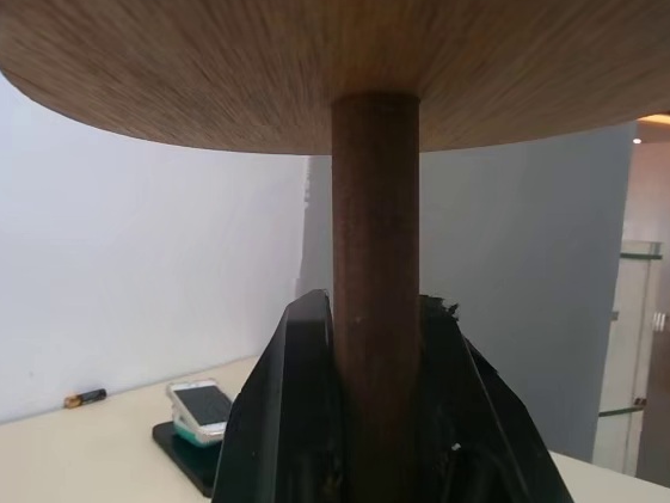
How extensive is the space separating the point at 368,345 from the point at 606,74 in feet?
0.161

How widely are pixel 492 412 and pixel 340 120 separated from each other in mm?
46

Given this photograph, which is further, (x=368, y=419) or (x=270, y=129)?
(x=270, y=129)

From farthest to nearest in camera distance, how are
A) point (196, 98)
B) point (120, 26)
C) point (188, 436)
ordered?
point (188, 436) → point (196, 98) → point (120, 26)

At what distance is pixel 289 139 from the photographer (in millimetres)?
101

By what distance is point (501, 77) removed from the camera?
0.065 meters

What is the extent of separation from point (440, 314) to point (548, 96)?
38 mm

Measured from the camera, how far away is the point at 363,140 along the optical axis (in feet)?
0.224

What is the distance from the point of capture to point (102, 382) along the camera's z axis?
61.7 centimetres

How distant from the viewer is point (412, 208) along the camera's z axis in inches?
2.69

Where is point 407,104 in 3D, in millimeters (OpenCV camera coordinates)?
(11, -22, 70)

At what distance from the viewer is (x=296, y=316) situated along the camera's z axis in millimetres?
79

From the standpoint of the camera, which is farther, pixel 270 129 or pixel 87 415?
pixel 87 415

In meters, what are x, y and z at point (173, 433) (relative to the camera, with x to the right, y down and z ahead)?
(-0.183, 0.207, 0.525)

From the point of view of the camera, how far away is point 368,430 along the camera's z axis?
6.5cm

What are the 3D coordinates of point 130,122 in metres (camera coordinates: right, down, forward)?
(-0.038, -0.024, 0.086)

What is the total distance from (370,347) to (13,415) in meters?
0.624

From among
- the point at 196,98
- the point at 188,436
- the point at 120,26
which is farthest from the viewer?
the point at 188,436

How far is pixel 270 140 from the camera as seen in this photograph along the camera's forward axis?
0.102 meters

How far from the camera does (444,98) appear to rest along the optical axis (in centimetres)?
7.3

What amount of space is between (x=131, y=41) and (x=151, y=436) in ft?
1.864

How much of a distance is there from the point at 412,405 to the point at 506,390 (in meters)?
0.013
